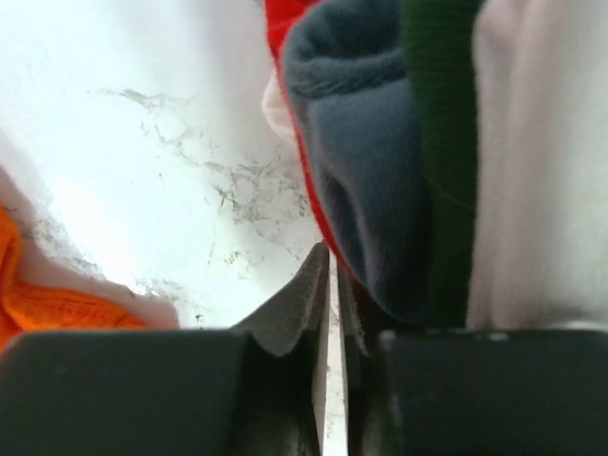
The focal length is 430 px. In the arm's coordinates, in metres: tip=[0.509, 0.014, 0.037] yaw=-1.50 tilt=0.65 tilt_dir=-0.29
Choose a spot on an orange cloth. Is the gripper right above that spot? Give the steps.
Orange cloth: pixel (23, 307)
Where the gripper would land: (319, 235)
Error right in the picture ≈ -0.097 m
Error up in the picture ≈ -0.009 m
Picture right, in the arm's axes = (cos(yaw), sin(yaw)) = (cos(-1.50), sin(-1.50)) = (0.071, -0.997)
Picture up, in the arm's axes = (-sin(yaw), cos(yaw)) = (0.997, 0.071)
Move = error right * picture right + error up * picture up = -0.097 * (0.071, -0.997) + (-0.009) * (0.997, 0.071) = (-0.016, 0.096) m
New position = tip + move = (0.509, 0.014) + (-0.016, 0.096) = (0.493, 0.110) m
Length of the move = sqrt((-0.016)^2 + 0.096^2) = 0.097 m
Lined up (within 0.02 m)? 0.097 >= 0.02, so no
